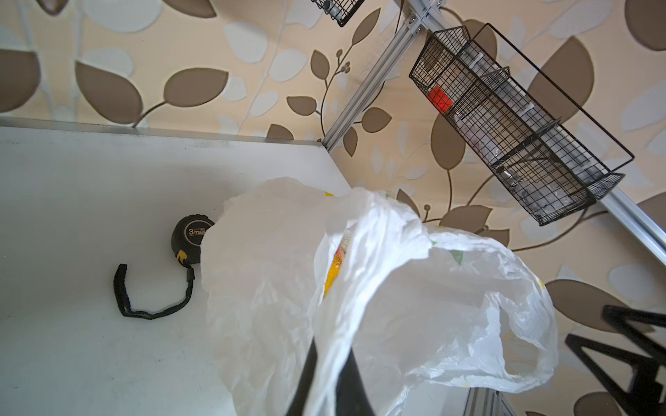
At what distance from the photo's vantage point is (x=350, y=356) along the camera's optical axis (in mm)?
75

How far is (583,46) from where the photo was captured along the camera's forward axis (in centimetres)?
42.1

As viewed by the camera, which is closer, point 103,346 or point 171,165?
point 103,346

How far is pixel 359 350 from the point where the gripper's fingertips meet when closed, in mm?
90

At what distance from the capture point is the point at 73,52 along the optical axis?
299 mm

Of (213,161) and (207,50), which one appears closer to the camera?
(207,50)

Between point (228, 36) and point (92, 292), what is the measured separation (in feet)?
1.27

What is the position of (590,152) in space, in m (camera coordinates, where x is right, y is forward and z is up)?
(0.461, 0.413, 0.092)

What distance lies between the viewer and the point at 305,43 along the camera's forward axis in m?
0.47

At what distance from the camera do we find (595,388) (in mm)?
473

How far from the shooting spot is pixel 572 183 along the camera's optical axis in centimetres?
42.4

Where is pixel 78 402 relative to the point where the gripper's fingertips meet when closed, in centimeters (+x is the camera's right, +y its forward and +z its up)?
(-23.0, 11.6, -11.4)

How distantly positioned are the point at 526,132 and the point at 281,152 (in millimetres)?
531

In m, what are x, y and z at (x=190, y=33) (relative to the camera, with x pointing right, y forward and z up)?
(-0.216, 0.353, 0.249)

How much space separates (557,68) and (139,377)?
0.78m

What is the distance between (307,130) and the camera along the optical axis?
0.70 meters

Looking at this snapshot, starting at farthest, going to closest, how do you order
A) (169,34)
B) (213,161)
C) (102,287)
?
(213,161), (169,34), (102,287)

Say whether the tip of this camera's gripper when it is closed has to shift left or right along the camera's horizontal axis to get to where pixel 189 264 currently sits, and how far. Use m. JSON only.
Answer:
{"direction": "left", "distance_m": 0.194}

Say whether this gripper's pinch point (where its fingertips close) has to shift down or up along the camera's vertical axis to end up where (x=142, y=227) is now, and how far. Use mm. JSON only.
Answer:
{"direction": "up", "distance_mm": 25}

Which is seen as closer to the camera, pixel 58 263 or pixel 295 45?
pixel 58 263

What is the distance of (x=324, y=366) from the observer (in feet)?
0.23

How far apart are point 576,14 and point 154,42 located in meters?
0.71

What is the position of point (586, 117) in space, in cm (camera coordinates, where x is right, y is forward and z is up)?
(46.9, 42.8, 15.6)

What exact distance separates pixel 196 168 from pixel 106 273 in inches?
8.10

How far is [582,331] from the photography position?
47.9cm

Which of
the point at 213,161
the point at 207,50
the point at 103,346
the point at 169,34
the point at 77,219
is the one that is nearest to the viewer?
the point at 103,346

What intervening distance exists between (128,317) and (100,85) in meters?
0.32
